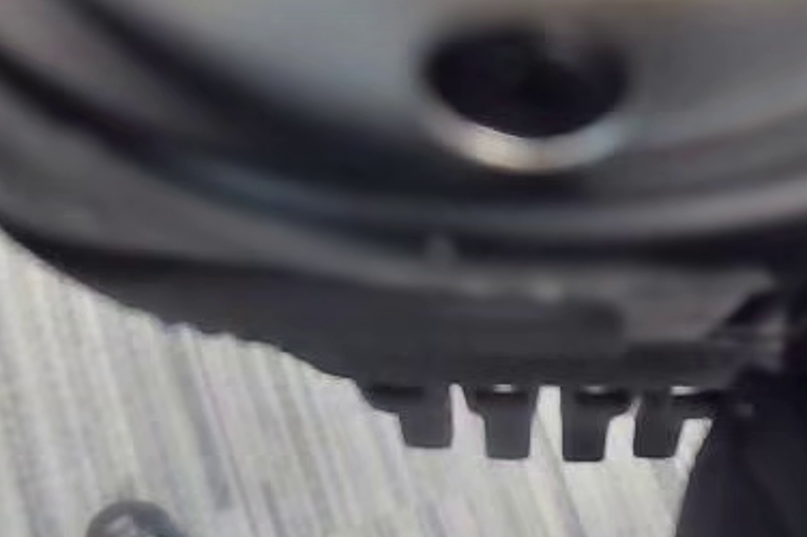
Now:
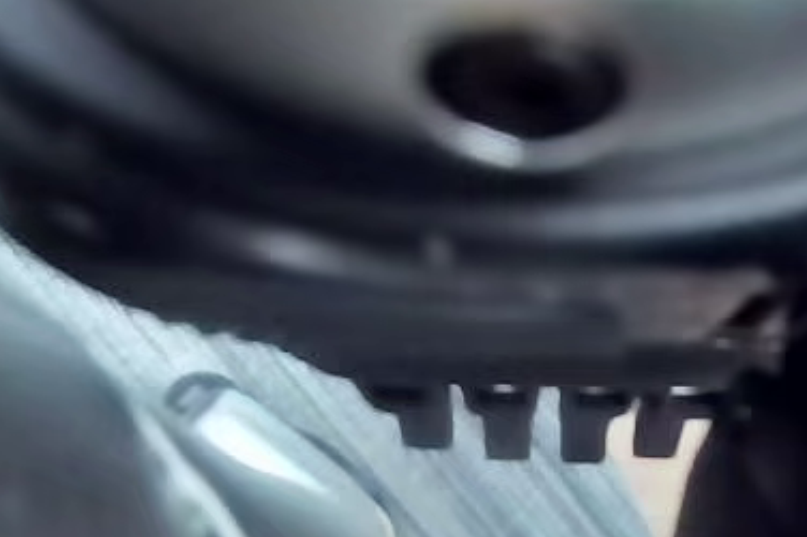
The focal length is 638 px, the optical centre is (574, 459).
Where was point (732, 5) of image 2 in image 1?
moved
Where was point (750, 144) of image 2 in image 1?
moved
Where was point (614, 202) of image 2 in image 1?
moved
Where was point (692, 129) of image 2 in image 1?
moved
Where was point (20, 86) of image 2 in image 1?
on the gripper
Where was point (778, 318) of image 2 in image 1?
on the gripper
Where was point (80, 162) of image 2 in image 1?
on the gripper
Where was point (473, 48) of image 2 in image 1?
on the gripper
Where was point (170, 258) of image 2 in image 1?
on the gripper
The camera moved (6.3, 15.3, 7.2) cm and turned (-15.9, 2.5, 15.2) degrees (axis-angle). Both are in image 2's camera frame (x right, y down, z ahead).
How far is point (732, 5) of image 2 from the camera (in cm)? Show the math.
Same point in image 1: it moved, so can't triangulate
Depth by eye ≈ 4.1 cm
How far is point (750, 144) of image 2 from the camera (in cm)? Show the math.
Same point in image 1: it moved, so can't triangulate
Depth by eye ≈ 4.5 cm
